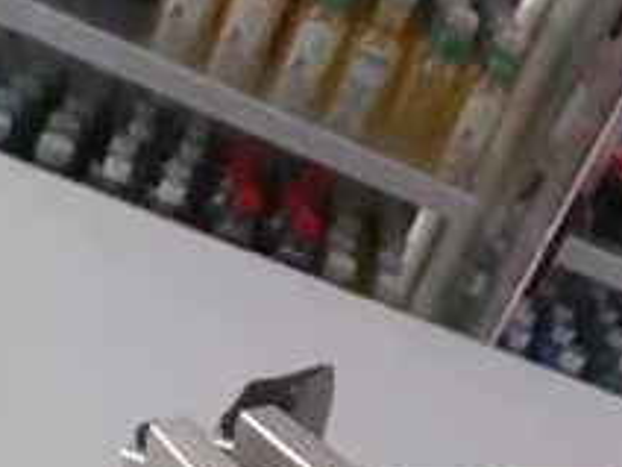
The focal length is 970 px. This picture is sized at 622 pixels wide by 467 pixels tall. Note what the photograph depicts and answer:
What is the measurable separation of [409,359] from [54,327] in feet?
0.705

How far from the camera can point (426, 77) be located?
1.150 m

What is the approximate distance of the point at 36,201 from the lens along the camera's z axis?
1.929 ft

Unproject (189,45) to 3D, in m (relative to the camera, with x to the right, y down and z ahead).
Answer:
(-0.134, -0.215, 1.130)

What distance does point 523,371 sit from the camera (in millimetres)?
651

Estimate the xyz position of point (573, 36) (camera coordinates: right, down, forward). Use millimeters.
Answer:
(300, -223, 1063)

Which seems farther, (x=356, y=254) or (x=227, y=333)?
(x=356, y=254)

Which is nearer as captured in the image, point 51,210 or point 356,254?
point 51,210

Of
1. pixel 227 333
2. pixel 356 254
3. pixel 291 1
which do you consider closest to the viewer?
pixel 227 333

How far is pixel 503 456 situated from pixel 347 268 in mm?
677

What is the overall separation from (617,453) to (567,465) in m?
0.058

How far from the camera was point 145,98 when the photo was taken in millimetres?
1375

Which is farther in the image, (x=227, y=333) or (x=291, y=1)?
(x=291, y=1)

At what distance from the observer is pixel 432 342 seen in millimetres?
635

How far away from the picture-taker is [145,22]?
113.7cm

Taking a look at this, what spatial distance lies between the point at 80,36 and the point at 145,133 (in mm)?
212

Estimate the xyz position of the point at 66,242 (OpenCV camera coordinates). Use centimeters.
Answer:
(-13.0, 0.3, 56.1)

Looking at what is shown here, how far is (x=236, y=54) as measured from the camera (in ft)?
3.722

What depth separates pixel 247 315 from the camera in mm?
573

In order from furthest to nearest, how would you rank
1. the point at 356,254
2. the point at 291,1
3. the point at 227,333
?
the point at 356,254 > the point at 291,1 > the point at 227,333

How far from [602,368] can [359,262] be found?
36.4 centimetres

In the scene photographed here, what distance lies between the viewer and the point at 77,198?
0.609 metres

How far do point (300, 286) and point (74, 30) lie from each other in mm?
612
